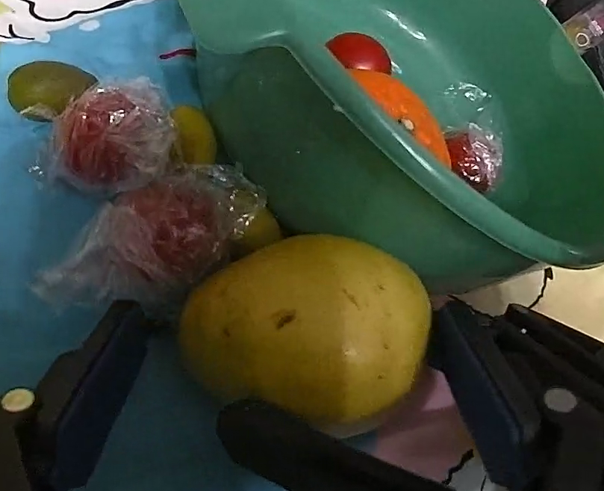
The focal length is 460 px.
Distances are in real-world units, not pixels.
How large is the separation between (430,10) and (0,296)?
0.841 feet

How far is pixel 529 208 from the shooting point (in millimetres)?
202

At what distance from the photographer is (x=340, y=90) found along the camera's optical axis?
0.292ft

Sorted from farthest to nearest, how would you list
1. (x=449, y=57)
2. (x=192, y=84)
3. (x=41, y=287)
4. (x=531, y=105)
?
(x=449, y=57)
(x=531, y=105)
(x=192, y=84)
(x=41, y=287)

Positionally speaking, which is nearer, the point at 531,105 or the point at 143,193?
the point at 143,193

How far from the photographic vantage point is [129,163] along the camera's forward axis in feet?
0.377

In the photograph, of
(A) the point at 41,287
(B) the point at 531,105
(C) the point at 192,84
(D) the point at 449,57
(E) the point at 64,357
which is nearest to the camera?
(E) the point at 64,357

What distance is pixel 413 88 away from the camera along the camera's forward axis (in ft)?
0.778

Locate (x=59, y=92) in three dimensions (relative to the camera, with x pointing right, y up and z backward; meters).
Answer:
(-0.075, 0.045, -0.121)

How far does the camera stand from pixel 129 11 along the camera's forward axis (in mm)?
160

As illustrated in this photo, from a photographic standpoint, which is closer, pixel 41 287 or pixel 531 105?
pixel 41 287

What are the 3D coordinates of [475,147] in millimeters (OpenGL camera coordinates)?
(79, 43, -195)

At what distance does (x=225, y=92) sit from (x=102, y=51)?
5.8 cm

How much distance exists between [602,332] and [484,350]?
215 mm

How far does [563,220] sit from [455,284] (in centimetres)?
7.8

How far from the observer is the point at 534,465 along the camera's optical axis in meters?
0.067

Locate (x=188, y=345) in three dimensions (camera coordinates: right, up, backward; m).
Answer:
(-0.027, -0.025, -0.108)

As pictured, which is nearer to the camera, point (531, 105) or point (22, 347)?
point (22, 347)

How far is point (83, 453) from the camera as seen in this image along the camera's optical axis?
2.94 inches

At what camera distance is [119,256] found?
0.112 m

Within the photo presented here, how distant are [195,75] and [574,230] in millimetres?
162

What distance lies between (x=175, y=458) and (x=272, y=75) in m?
0.102

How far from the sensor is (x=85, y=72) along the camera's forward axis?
128mm
